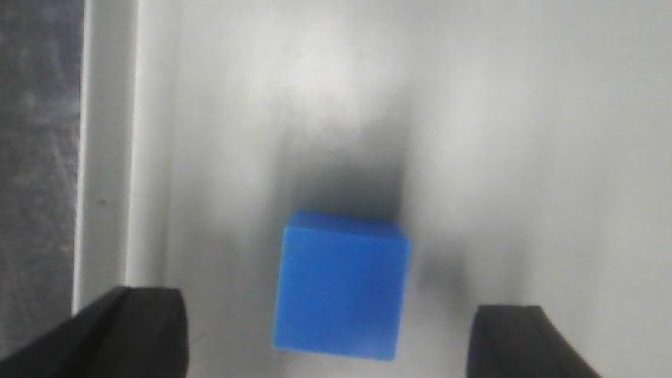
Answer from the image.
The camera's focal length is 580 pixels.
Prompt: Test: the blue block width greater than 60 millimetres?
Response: Nope.

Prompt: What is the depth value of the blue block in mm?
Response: About 166 millimetres.

